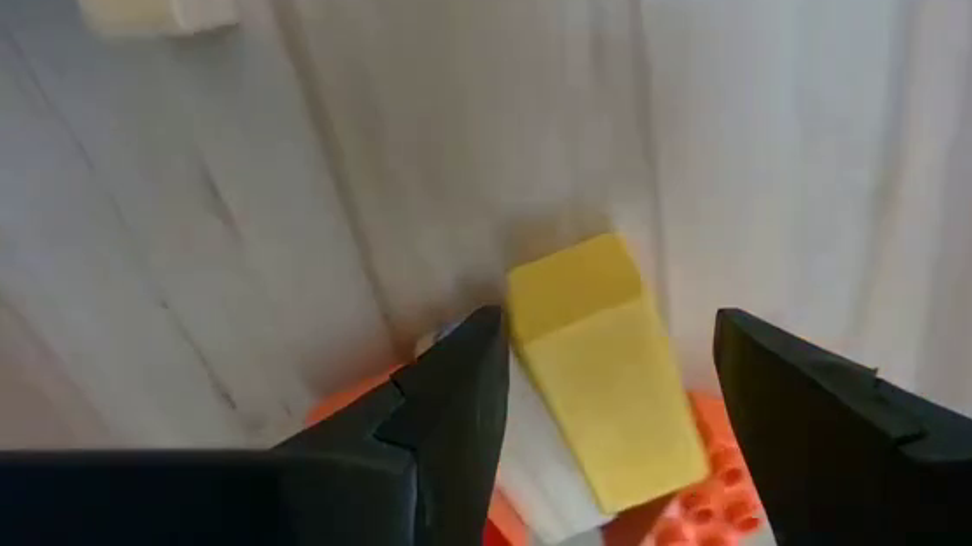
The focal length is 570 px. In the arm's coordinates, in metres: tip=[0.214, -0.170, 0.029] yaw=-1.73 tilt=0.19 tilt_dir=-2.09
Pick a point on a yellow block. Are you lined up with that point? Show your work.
Yellow block: pixel (592, 361)
Where the gripper would land: (601, 289)
Offset right in the picture ≈ -0.003 m
Offset up in the picture ≈ -0.015 m
Picture right, in the arm's axes = (cos(yaw), sin(yaw)) = (cos(-1.73), sin(-1.73)) = (-0.159, -0.987)
Picture up, in the arm's axes = (-sin(yaw), cos(yaw)) = (0.987, -0.159)
Move = offset right * picture right + offset up * picture up = -0.003 * (-0.159, -0.987) + (-0.015) * (0.987, -0.159) = (-0.014, 0.005) m
Goal = tip + move = (0.214, -0.170) + (-0.014, 0.005) = (0.200, -0.165) m
Length of the move = sqrt((-0.014)^2 + 0.005^2) = 0.015 m
Lined up (within 0.02 m)? 0.015 < 0.02, so yes
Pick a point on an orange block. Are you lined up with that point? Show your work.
Orange block: pixel (714, 503)
Where the gripper would land: (601, 289)
Offset right in the picture ≈ 0.038 m
Offset up in the picture ≈ -0.079 m
Picture right, in the arm's axes = (cos(yaw), sin(yaw)) = (cos(-1.73), sin(-1.73)) = (-0.159, -0.987)
Picture up, in the arm's axes = (-sin(yaw), cos(yaw)) = (0.987, -0.159)
Move = offset right * picture right + offset up * picture up = 0.038 * (-0.159, -0.987) + (-0.079) * (0.987, -0.159) = (-0.084, -0.025) m
Goal = tip + move = (0.214, -0.170) + (-0.084, -0.025) = (0.130, -0.195) m
Length of the move = sqrt((-0.084)^2 + (-0.025)^2) = 0.088 m
Lined up (within 0.02 m)? 0.088 >= 0.02, so no
